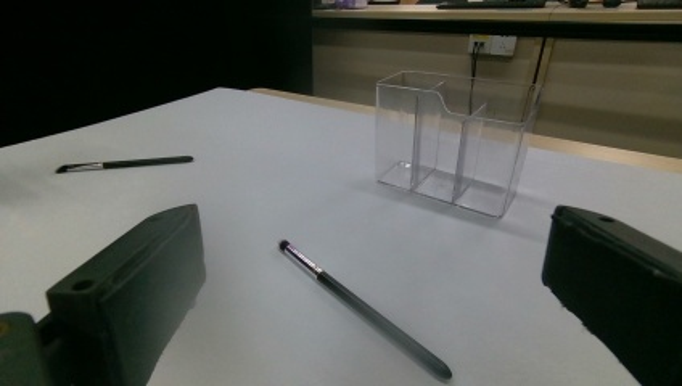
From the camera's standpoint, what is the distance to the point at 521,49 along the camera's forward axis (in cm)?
128.9

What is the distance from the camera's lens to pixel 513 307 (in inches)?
8.53

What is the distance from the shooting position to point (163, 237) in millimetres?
71

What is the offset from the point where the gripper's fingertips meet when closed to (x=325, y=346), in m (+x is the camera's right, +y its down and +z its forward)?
(-0.017, 0.082, 0.087)

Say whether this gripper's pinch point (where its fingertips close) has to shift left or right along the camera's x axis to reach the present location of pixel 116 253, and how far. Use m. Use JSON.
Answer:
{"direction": "left", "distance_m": 0.050}

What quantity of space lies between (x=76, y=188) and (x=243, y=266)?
0.245m

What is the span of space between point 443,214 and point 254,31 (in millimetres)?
1094

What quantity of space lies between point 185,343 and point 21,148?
46.2 centimetres

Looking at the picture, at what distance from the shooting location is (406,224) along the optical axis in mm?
297

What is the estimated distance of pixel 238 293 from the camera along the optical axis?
9.32 inches

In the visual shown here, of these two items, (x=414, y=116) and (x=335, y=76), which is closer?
(x=414, y=116)

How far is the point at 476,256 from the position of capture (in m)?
0.259

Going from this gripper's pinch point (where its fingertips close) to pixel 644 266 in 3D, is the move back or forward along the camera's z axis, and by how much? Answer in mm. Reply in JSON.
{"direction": "back", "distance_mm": 50}

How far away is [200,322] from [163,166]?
25.3 cm

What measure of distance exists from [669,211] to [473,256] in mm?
187

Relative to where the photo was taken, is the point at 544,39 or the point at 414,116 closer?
the point at 414,116

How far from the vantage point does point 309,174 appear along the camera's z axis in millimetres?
382

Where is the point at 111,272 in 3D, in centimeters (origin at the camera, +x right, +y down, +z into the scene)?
(-3.8, 1.3, 5.7)

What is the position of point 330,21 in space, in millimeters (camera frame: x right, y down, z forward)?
(-37, -628, 1284)

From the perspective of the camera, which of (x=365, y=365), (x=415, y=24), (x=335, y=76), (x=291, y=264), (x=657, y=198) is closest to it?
(x=365, y=365)

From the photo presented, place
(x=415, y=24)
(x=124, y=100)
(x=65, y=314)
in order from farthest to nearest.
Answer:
(x=415, y=24) → (x=124, y=100) → (x=65, y=314)

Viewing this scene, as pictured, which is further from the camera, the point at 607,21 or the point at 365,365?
the point at 607,21

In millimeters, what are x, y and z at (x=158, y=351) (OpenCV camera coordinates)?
(-35, 31, 67)

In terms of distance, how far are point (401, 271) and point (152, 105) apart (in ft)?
3.057

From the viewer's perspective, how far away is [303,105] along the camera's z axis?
0.595 meters

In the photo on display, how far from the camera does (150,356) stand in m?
0.065

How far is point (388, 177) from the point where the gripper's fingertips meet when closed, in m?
0.241
